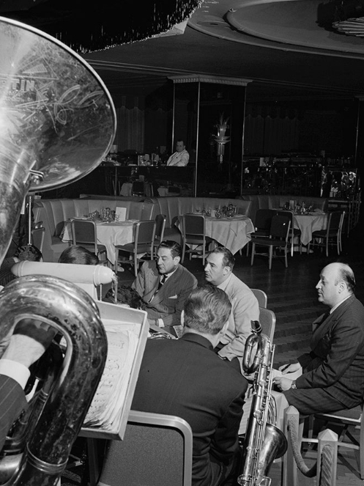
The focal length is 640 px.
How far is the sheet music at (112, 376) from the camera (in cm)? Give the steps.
Edges: (121, 321), (101, 430)
Real size ≈ 27.0 cm
Apparent size = √((121 - 101)² + (430 - 321)²) = 111 px
Distance from the camera = focal length × real size / apparent size = 640 × 27.0 / 111 = 155.7 cm
